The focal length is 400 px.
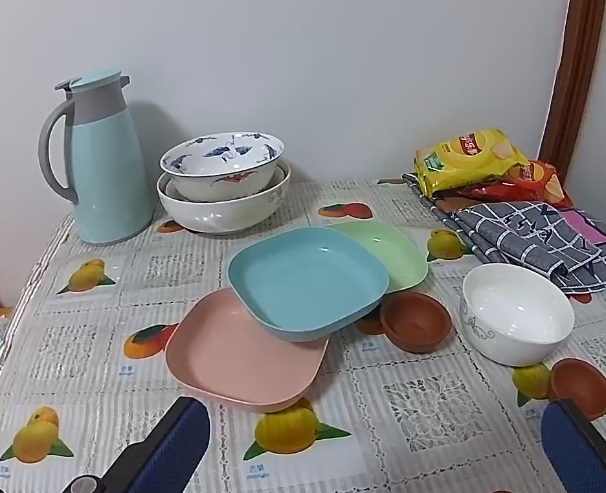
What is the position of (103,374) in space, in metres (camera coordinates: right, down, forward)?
(-0.204, 0.118, 0.349)

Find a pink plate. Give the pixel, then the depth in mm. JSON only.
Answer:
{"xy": [247, 353], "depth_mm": 365}

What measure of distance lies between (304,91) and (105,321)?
1.525 feet

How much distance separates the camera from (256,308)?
14.90 inches

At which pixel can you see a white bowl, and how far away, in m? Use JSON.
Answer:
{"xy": [517, 312], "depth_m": 0.385}

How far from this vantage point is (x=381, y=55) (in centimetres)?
62.1

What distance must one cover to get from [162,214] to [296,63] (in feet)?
1.056

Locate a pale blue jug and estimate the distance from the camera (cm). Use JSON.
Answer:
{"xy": [101, 159], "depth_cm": 49.0}

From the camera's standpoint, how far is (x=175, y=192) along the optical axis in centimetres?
54.9

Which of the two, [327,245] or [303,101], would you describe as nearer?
[327,245]

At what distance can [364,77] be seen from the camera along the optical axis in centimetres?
63.7

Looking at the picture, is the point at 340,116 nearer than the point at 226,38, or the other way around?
the point at 226,38

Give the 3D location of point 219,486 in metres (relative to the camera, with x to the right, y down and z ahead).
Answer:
(-0.071, 0.176, 0.256)

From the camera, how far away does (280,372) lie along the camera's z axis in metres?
0.345

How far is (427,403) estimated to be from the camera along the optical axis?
1.043 ft

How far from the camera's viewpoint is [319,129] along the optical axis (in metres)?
0.675

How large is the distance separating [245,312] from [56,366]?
0.724 ft

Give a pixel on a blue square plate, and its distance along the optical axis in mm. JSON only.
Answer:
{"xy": [307, 293], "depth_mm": 397}

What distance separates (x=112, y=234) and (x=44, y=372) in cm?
24.6

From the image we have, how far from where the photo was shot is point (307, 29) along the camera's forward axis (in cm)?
58.1

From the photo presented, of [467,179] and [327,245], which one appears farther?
[467,179]

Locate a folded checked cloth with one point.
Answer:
(551,243)

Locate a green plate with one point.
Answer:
(390,252)
